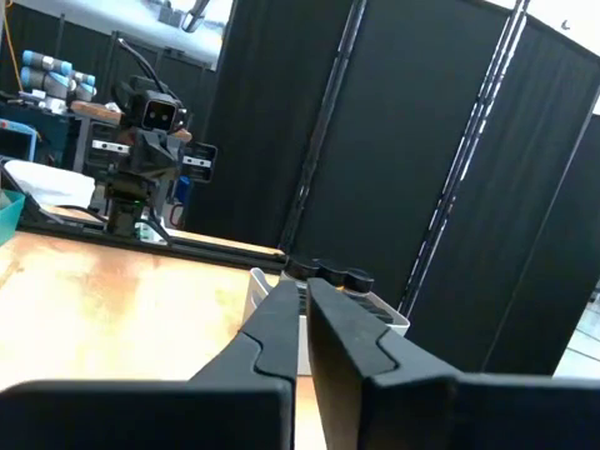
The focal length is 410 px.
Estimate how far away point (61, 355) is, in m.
0.402
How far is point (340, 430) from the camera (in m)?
0.071
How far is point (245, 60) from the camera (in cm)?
154.9
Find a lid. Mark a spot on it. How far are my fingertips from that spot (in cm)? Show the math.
Where the fingertips would meet: pixel (297, 296), depth ≈ 10.9 cm
Lid: pixel (300, 268), depth ≈ 55.4 cm
Forward = object depth − fingertip depth = 55.4 − 10.9 = 44.5 cm
Right of the fingertips ≈ 4.7 cm
Down from the fingertips ≈ 3.7 cm
Straight-line distance = √(forward² + right² + down²) = √(44.5² + 4.7² + 3.7²) = 44.9 cm
